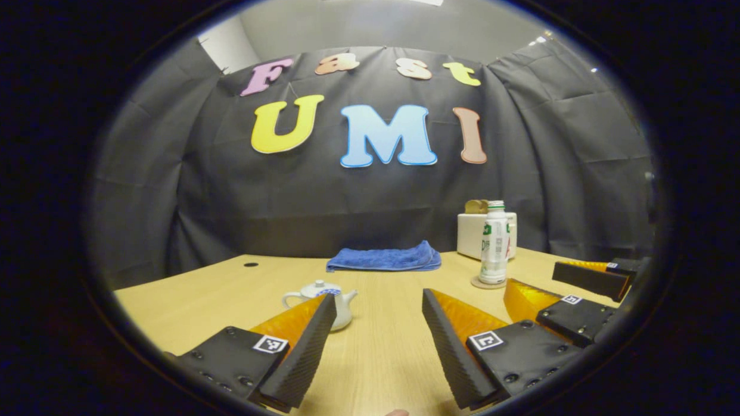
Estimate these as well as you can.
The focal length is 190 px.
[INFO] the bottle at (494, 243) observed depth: 34 cm.
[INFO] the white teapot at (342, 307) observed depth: 25 cm.
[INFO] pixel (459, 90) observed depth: 73 cm.
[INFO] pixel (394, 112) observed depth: 72 cm.
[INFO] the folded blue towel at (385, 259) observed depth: 57 cm.
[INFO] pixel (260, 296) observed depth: 34 cm.
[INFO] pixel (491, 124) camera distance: 72 cm.
